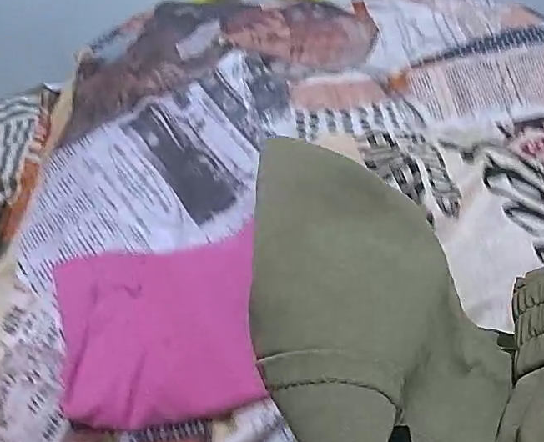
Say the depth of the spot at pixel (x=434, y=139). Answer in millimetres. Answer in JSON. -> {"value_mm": 510}
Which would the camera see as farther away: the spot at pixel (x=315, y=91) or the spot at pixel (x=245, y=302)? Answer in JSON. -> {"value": "spot at pixel (x=315, y=91)"}
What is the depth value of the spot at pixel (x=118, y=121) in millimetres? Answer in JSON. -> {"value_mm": 579}
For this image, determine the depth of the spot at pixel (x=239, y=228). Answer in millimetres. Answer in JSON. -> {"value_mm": 495}
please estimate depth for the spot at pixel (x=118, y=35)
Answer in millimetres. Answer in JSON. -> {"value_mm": 683}
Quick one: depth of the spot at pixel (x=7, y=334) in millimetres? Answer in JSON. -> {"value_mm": 395}
